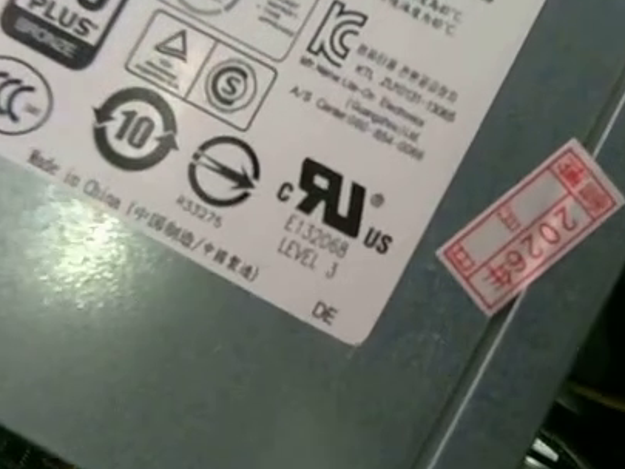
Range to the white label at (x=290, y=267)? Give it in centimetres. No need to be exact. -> 5 centimetres.
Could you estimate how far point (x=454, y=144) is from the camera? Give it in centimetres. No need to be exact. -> 5 centimetres.
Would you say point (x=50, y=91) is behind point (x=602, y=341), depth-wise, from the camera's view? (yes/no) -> No.
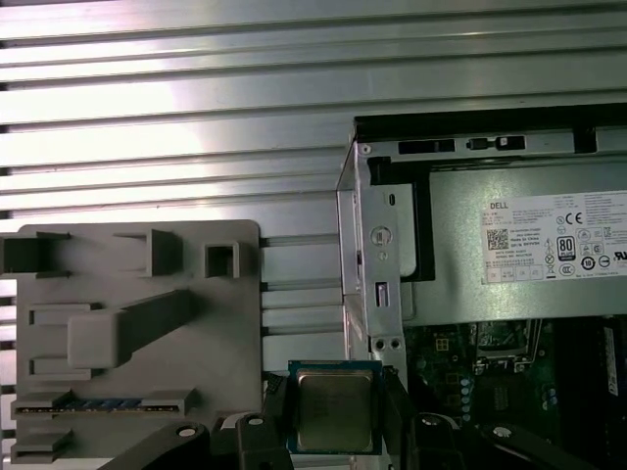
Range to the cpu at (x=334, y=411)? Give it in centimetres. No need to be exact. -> 15 centimetres.
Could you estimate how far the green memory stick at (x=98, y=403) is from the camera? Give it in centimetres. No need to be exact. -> 33 centimetres.
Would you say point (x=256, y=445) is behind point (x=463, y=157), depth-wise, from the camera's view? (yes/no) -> No.
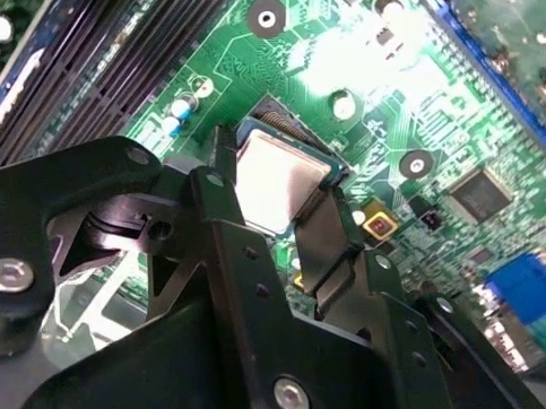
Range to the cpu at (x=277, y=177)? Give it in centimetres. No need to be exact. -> 15 centimetres.
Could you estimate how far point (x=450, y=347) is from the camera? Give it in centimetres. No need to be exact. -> 11 centimetres.
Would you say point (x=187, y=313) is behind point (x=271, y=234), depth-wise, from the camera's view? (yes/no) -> No.
